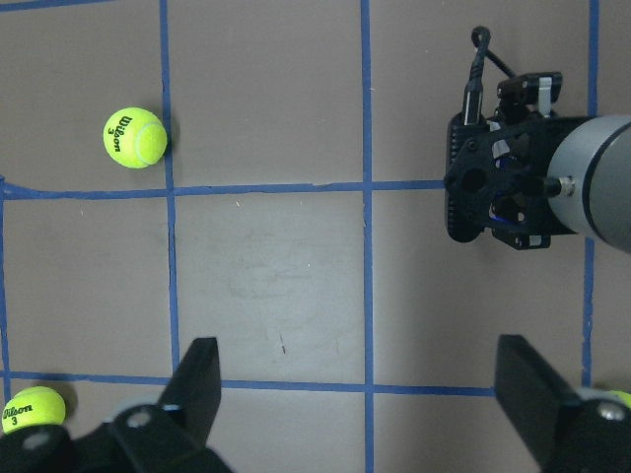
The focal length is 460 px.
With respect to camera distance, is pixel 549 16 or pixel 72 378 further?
pixel 72 378

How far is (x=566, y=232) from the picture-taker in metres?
0.280

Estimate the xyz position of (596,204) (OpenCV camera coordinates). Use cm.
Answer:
(13.8, -1.5, 23.2)

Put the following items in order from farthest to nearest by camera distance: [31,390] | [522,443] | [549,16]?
[31,390] > [522,443] > [549,16]

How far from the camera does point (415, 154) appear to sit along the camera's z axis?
1.692ft

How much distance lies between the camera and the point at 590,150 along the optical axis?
249 millimetres

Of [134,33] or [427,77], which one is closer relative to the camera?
[427,77]

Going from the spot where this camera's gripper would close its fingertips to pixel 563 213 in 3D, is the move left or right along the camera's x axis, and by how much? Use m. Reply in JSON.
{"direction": "right", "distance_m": 0.125}

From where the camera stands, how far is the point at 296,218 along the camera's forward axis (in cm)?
53.8

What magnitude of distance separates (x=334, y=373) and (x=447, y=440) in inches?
5.90

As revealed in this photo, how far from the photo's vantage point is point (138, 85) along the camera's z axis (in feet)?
1.812

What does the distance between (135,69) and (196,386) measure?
52.9 centimetres

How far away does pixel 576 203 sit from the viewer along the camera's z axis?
0.819 ft

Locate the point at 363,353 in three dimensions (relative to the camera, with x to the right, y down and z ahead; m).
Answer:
(0.046, 0.139, 0.538)

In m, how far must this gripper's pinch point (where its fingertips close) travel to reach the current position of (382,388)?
0.409

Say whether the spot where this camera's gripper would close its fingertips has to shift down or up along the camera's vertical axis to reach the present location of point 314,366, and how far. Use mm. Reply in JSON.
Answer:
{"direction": "down", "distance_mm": 117}

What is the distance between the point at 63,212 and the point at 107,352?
0.184 metres

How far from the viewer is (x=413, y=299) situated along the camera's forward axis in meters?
0.527

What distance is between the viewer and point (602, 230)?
0.757 feet

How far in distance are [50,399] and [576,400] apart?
2.044ft

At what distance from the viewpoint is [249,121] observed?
53.8 cm

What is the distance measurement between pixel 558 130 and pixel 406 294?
275 millimetres

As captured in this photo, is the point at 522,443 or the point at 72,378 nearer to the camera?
the point at 522,443

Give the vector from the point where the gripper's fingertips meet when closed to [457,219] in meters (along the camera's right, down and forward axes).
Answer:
(0.080, -0.049, 0.154)

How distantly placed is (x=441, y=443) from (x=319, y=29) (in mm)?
496

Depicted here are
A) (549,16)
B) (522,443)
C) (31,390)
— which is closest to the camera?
(549,16)

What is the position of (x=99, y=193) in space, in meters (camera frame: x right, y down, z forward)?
(-0.277, -0.051, 0.568)
